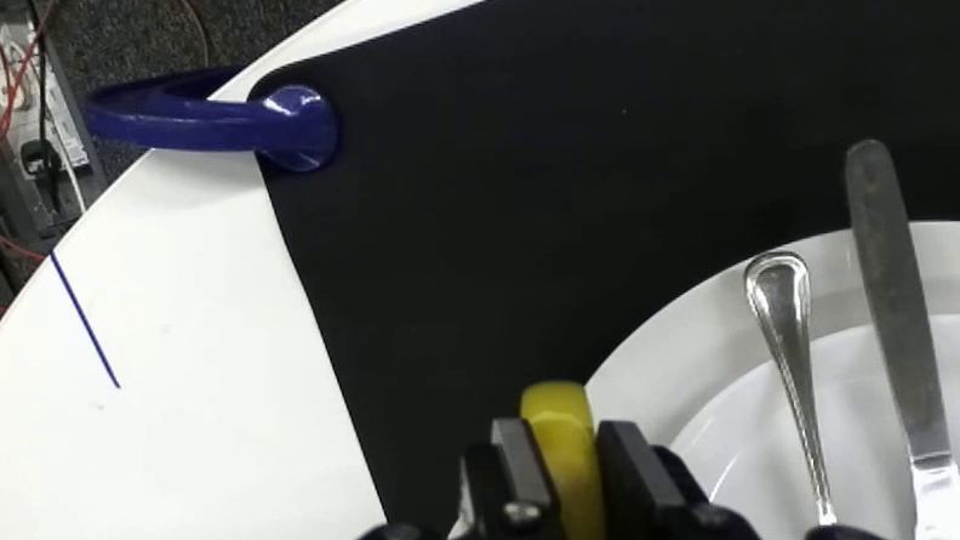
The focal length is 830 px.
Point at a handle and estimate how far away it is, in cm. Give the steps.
Location: (155, 113)
Edge pixels: (95, 91), (337, 130)
Span in pixels = √((337 - 95)² + (130 - 91)²) = 245 px
Real span ≈ 9.1 cm
Distance from the camera = focal length × real span / span in pixels = 830 × 9.1 / 245 = 30.8 cm
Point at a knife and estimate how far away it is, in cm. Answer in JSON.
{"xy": [883, 234], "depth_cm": 24.9}
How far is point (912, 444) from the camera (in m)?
0.28
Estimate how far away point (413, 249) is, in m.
0.32
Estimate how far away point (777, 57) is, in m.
0.27
